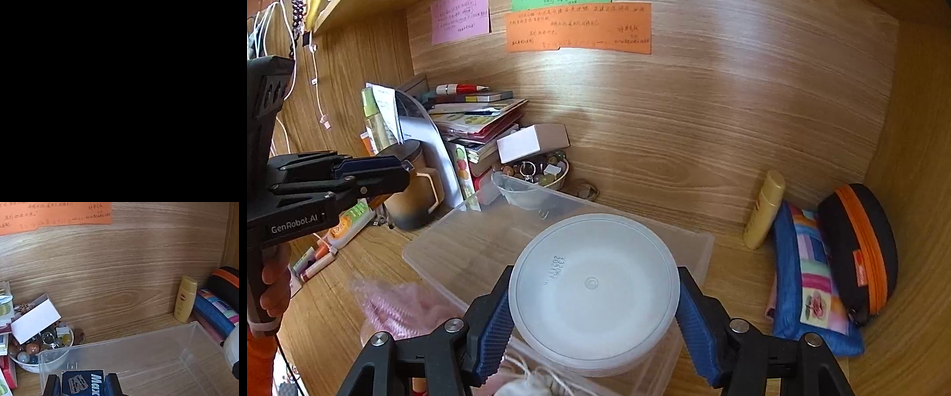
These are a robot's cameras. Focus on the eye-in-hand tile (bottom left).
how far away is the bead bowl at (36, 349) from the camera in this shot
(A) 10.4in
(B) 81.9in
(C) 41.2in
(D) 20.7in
A
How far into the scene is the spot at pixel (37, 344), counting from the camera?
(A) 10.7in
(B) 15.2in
A
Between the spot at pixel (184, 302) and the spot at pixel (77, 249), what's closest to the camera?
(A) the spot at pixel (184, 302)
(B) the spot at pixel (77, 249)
B
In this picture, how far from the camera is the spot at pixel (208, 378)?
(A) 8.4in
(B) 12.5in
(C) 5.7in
B
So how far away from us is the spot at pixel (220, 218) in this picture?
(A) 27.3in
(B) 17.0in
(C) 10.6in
B
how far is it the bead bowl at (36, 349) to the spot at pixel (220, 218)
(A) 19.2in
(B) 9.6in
A
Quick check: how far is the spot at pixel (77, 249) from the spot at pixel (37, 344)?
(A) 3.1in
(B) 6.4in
B
